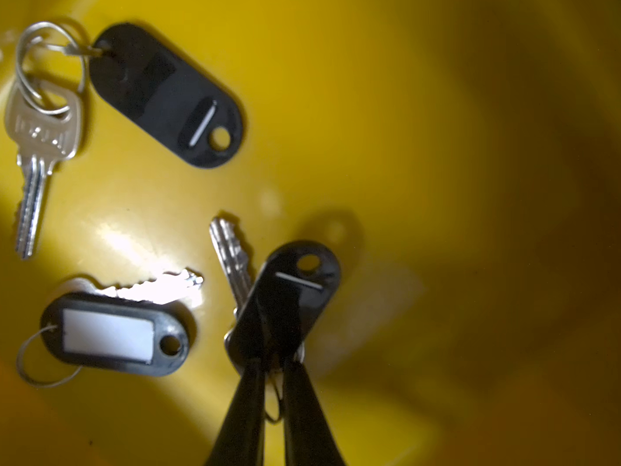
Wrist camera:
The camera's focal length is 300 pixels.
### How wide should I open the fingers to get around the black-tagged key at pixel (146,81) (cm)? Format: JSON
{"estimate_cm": 2.2}

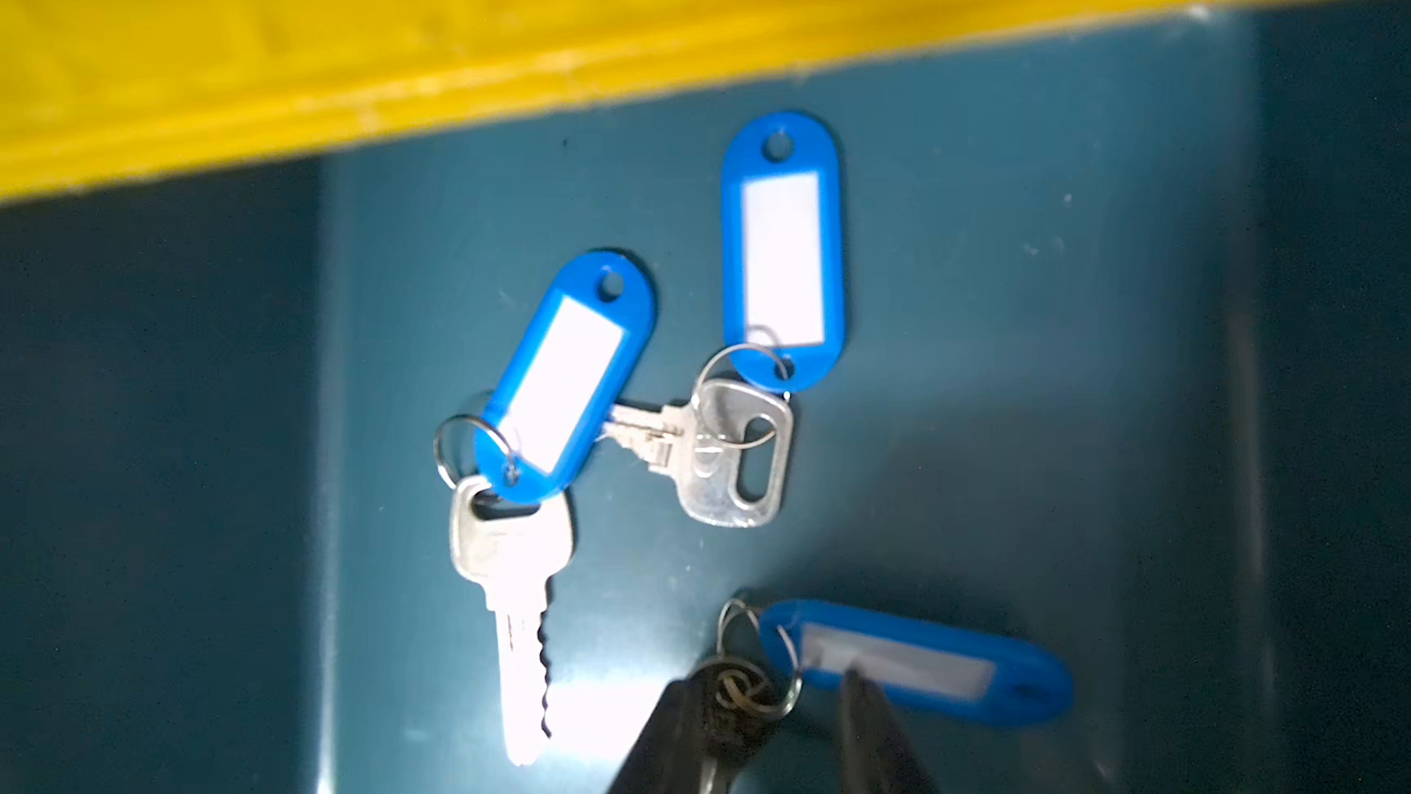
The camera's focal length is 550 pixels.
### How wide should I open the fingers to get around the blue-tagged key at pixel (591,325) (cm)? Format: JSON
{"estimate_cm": 2.2}

